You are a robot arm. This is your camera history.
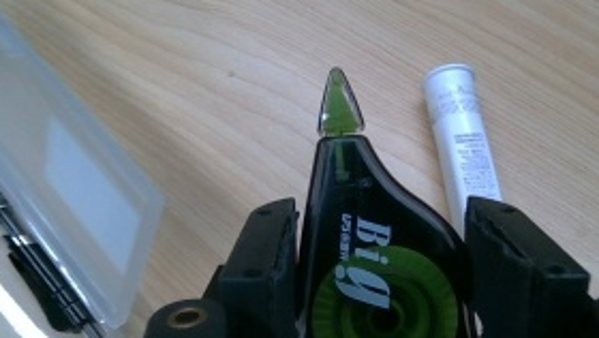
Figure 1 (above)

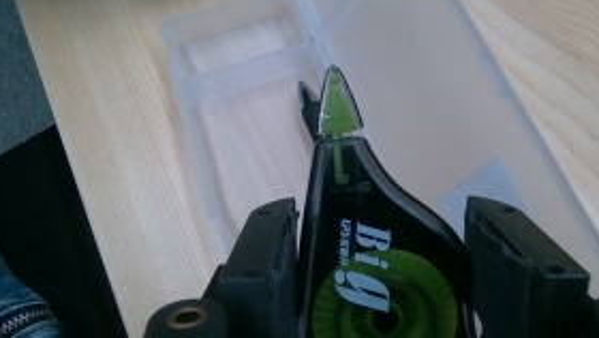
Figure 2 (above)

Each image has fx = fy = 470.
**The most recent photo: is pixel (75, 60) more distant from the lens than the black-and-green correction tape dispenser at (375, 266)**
yes

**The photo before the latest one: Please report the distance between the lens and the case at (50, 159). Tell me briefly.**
Estimated at 23.5 cm.

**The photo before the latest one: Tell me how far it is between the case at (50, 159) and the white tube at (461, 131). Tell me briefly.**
Approximately 19.4 cm.

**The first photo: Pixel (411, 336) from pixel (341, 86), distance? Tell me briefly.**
Straight line: 5.4 cm.

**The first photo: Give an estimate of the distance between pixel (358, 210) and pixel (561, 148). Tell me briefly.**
approx 17.9 cm

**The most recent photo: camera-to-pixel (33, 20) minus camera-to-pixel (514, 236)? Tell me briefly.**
Pixel (33, 20) sits 21.0 cm further back.

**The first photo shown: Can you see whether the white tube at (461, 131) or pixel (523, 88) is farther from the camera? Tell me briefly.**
Pixel (523, 88), I'd say.

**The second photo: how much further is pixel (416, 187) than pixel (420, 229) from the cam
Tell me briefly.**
Roughly 12.5 cm.

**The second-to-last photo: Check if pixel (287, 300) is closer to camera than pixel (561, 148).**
yes

